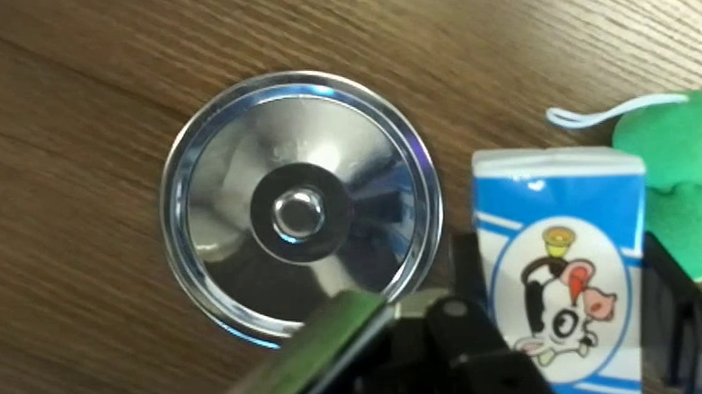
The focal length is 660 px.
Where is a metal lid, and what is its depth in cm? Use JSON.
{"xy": [302, 188], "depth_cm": 23.6}
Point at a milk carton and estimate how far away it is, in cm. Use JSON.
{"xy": [558, 197], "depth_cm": 14.6}
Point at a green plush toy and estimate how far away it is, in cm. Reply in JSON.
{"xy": [682, 135], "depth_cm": 21.3}
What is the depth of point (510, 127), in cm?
24.0
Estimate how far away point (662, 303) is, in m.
0.14
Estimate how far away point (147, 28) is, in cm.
22.9
